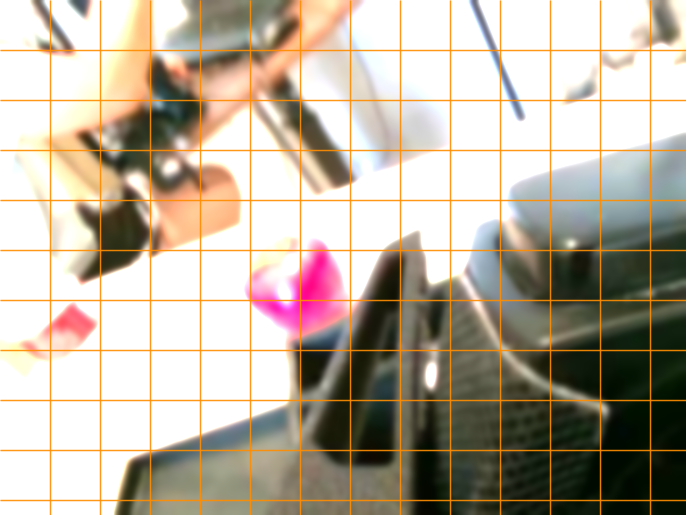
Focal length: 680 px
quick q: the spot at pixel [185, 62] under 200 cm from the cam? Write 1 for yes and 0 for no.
1

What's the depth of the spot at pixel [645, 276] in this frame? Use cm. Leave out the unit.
6.3

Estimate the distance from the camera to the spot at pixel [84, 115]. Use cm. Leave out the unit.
88.2

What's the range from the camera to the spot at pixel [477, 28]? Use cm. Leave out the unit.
172.7

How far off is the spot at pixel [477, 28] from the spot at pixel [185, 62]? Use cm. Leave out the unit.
77.4

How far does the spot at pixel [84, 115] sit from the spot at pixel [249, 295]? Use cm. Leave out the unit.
50.3

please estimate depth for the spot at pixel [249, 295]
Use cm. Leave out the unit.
49.1

